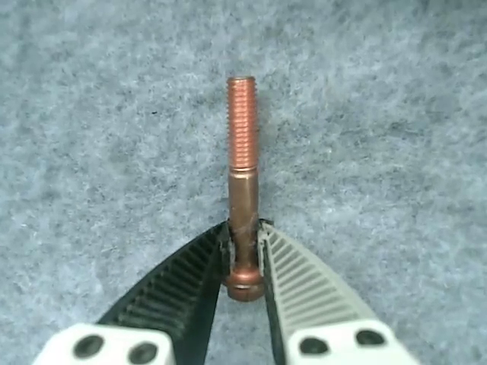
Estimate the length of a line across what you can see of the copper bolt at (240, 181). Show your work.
True size ~ 7.5 cm
Edge pixels: (236, 78), (245, 300)
Size in the image = sqrt((245 - 236)**2 + (300 - 78)**2) = 222 px
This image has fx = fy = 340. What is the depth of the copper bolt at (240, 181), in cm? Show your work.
Depth = focal length * true size / size in the image = 340 * 7.5 / 222 = 11.5 cm
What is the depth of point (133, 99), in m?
0.122
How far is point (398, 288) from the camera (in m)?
0.128
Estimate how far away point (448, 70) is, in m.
0.107
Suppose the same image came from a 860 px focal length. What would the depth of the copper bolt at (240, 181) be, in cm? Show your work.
Depth = focal length * true size / size in the image = 860 * 7.5 / 222 = 29.1 cm
